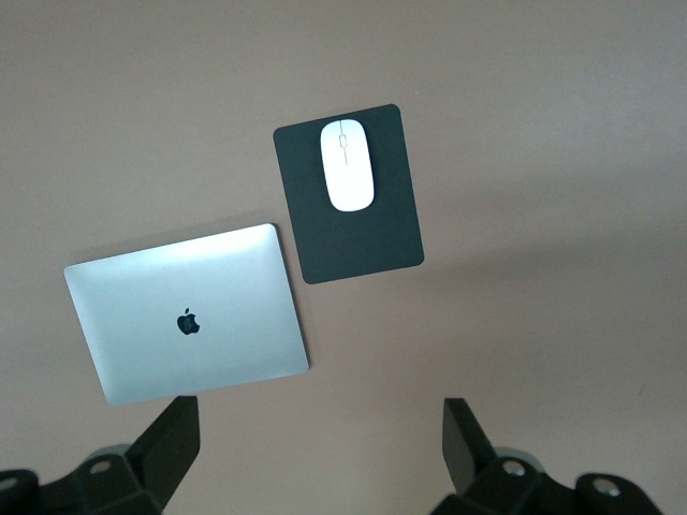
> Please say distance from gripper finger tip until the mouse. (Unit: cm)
40.0
